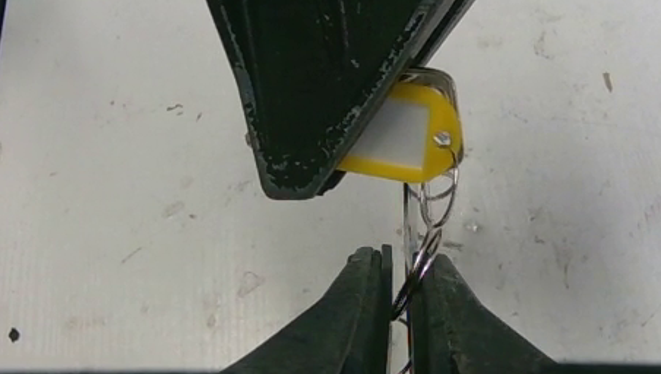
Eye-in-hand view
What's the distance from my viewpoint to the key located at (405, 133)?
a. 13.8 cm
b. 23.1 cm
a
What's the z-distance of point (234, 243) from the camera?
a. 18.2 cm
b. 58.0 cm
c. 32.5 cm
c
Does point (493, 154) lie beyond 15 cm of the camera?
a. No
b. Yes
b
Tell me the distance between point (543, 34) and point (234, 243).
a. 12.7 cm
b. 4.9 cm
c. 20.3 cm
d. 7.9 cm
c
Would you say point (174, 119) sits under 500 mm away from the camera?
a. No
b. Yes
b
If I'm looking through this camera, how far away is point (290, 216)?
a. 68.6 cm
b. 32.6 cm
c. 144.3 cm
b
